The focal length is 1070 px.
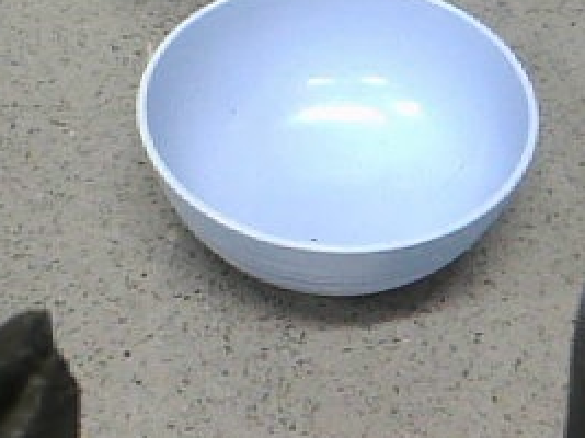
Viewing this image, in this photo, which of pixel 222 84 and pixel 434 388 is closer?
pixel 434 388

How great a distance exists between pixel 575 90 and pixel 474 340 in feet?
0.452

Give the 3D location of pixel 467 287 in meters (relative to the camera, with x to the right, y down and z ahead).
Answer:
(0.061, 0.024, 0.376)

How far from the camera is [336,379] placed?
1.150 feet

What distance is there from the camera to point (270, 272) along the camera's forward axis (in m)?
0.336

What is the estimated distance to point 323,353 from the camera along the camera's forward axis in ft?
1.172

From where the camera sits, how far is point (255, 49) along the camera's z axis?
0.403m

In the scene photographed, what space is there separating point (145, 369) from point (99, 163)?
95 mm

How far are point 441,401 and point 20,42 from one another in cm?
23.9

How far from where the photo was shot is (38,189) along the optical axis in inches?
15.89

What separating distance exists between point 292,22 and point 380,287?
11.9 cm

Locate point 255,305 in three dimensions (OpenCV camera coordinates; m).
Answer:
(-0.013, 0.029, 0.370)

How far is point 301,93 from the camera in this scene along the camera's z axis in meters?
0.414

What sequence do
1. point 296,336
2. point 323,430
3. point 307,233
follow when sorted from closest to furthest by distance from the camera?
point 323,430
point 296,336
point 307,233

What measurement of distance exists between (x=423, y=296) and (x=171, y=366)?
8.9cm

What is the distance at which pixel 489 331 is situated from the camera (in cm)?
36.3

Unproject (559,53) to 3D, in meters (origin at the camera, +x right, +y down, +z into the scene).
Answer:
(0.116, -0.072, 0.459)

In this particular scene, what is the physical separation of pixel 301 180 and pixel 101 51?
115mm

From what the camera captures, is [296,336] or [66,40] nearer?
[296,336]

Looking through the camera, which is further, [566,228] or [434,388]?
[566,228]

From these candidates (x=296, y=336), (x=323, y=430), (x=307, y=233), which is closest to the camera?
(x=323, y=430)

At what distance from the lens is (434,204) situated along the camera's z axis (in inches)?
15.34

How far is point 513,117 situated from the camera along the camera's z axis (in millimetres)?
364
